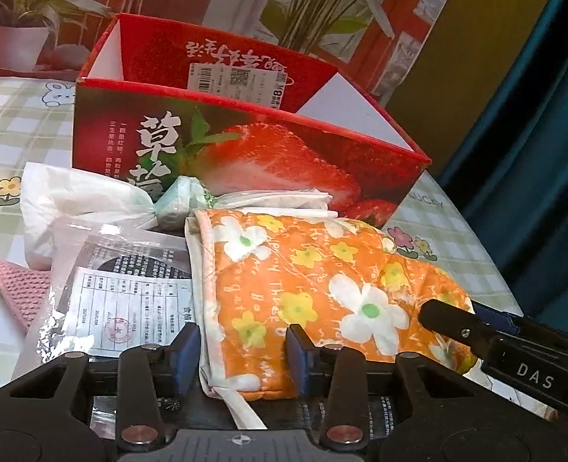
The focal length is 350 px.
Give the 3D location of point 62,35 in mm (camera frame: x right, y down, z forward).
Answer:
(-340, -324, 399)

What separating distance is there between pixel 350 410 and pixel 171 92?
0.207 m

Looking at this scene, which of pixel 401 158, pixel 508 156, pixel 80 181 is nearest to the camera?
pixel 80 181

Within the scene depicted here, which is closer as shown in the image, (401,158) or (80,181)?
(80,181)

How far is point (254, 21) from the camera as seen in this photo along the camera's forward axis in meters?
0.499

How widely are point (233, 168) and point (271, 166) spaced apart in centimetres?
2.9

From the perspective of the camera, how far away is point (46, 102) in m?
0.335

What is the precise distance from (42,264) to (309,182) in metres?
0.210

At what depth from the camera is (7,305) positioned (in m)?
0.167

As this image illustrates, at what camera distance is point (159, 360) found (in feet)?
0.284

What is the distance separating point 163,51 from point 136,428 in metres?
0.402

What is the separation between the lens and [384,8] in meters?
0.501

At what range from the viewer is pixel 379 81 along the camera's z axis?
1.950 ft

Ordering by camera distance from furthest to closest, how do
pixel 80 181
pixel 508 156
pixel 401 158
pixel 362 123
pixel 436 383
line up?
pixel 508 156
pixel 362 123
pixel 401 158
pixel 80 181
pixel 436 383

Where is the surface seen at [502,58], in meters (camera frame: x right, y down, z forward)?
(0.505, -0.391, 0.589)

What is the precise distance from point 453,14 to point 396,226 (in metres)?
0.461

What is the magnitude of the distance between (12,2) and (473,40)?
0.848 meters

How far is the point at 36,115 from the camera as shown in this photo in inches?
12.16

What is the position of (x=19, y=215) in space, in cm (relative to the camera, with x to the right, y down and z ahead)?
(-21.2, -1.6, 21.7)

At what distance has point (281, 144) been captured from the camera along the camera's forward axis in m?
0.244

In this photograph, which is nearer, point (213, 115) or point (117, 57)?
point (213, 115)

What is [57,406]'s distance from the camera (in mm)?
55

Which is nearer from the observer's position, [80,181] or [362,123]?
[80,181]
